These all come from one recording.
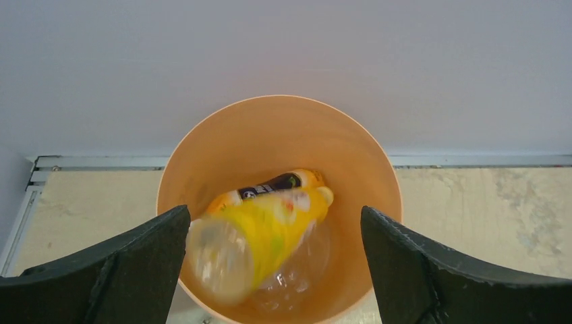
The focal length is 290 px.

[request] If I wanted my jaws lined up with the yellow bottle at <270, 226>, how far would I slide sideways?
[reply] 1.2cm to the left
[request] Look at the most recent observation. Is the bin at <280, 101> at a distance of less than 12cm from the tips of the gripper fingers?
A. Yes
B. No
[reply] B
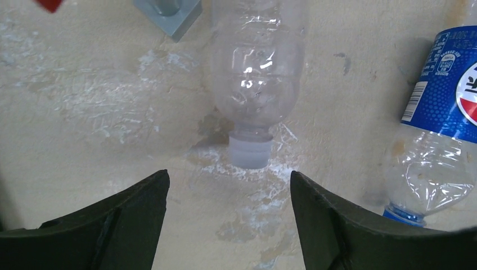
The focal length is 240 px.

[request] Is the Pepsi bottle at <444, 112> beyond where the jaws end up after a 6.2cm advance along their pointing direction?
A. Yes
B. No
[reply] B
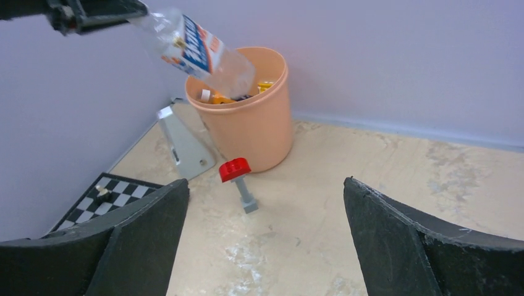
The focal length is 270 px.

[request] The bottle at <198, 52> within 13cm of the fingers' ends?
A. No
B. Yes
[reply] A
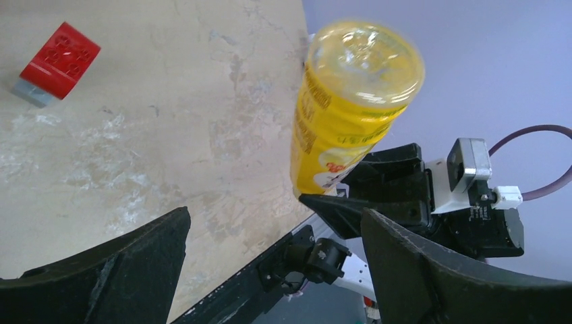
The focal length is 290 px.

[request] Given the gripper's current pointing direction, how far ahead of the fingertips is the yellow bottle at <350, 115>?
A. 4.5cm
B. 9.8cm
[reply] A
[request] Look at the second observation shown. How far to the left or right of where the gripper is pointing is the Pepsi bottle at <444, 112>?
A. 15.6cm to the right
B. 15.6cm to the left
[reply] A
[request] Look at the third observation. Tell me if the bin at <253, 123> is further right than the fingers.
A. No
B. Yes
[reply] A
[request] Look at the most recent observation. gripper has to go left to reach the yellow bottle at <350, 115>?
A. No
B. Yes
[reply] A
